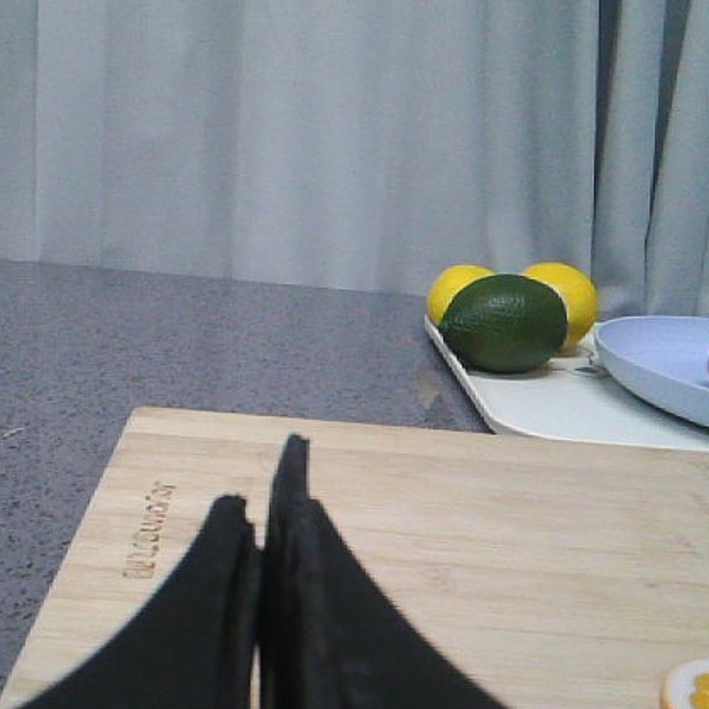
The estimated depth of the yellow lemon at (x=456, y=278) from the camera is sixty-two centimetres.
